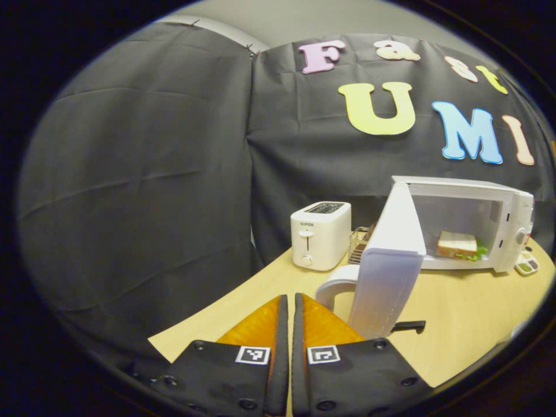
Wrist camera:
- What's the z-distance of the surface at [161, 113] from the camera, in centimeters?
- The surface at [161, 113] sits about 51.6 centimeters away.
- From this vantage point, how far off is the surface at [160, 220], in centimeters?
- Approximately 57.5 centimeters.
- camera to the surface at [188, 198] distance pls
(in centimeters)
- I'd say 66.6 centimeters.
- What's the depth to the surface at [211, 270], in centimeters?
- It's roughly 75.3 centimeters from the lens.
